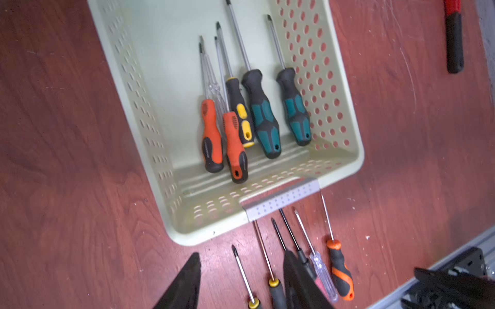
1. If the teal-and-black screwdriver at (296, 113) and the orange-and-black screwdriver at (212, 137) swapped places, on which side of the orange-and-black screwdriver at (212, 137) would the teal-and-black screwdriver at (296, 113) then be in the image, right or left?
left
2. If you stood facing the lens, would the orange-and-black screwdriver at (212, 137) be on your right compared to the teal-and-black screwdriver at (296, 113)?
yes
